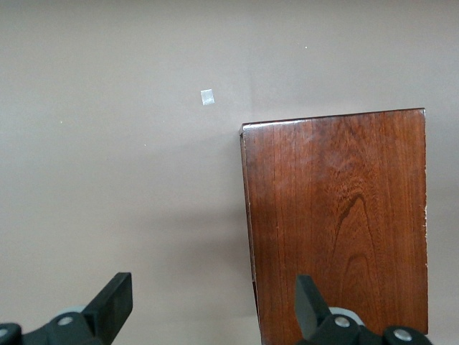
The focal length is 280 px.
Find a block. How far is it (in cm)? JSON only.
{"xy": [335, 183], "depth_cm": 39.3}
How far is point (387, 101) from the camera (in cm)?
58.7
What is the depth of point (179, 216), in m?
0.609
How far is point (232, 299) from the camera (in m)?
0.631
